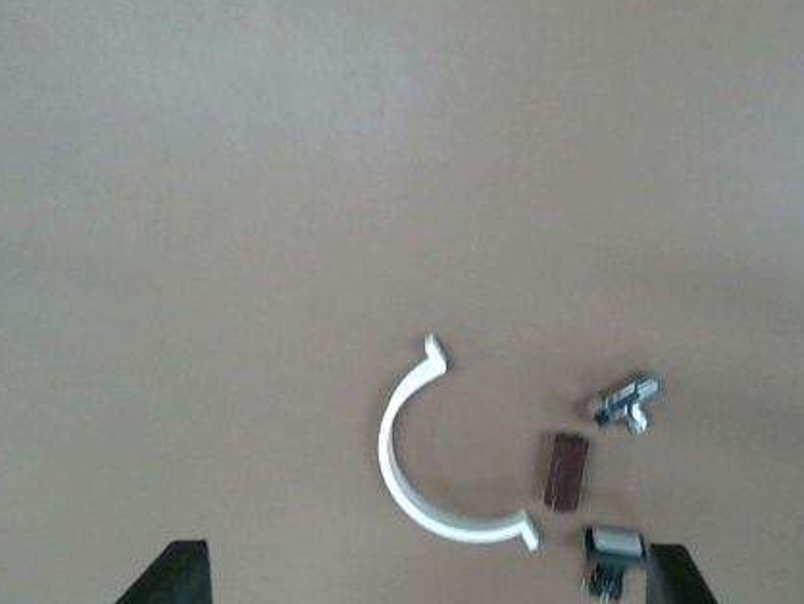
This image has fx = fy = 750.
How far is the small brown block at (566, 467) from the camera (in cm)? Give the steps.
Actual span ≈ 6.5 cm
Edge pixels: (559, 511), (572, 435)
Span in the image = √((572 - 559)² + (511 - 435)²) = 77 px
Depth = focal length × actual span / span in the image = 750 × 6.5 / 77 = 63.3 cm
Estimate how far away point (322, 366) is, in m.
0.629
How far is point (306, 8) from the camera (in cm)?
57.3
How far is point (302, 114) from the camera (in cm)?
58.9
